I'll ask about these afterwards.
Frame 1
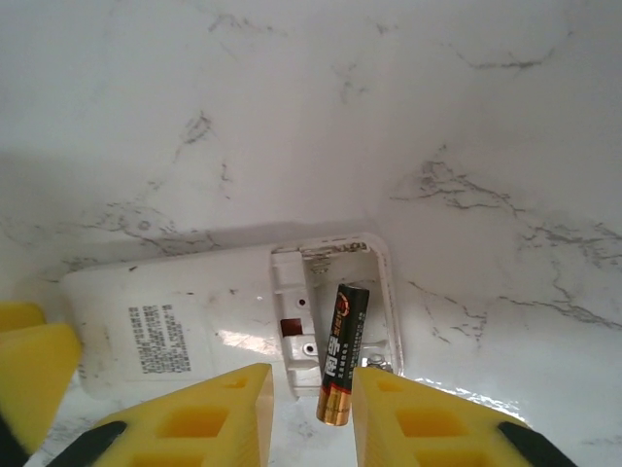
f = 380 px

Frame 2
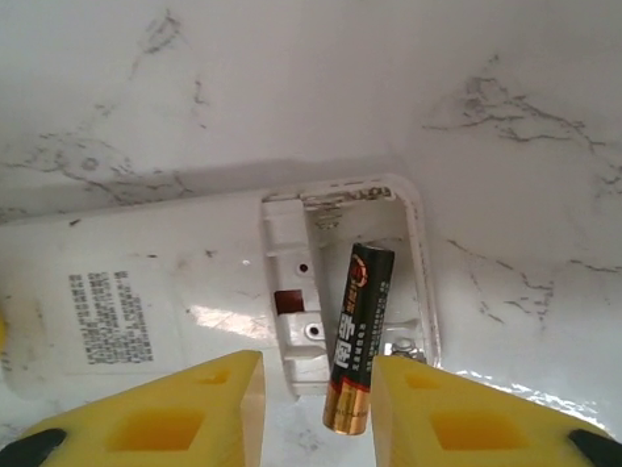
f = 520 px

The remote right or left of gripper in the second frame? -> Left.
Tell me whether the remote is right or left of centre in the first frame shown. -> Left.
